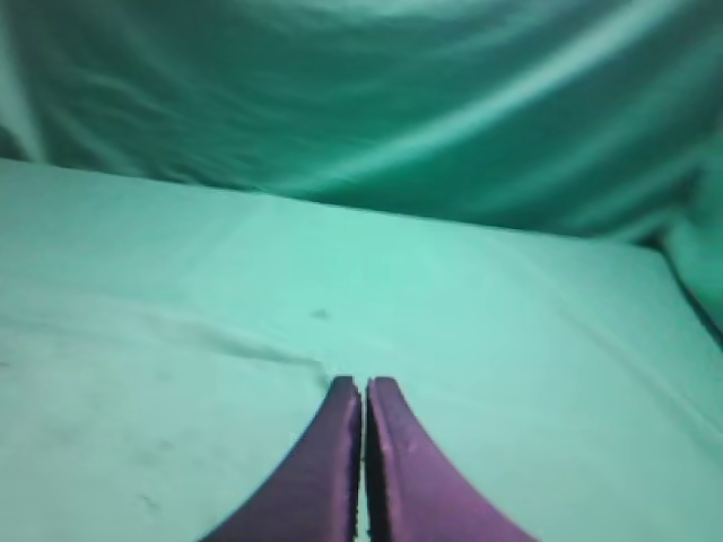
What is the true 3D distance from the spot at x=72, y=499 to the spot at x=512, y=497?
My estimate is 27.1 cm.
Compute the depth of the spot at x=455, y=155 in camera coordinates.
71.4 cm.
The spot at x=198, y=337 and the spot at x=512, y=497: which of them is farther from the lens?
The spot at x=198, y=337 is further.
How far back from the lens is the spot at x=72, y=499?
Roughly 33.9 cm.
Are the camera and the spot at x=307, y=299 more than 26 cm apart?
Yes.
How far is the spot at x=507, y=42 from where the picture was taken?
63.2 cm, roughly.
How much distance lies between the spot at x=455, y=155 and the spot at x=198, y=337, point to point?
The distance is about 40.0 cm.
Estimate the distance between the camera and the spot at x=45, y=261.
The spot at x=45, y=261 sits about 59.8 cm away.
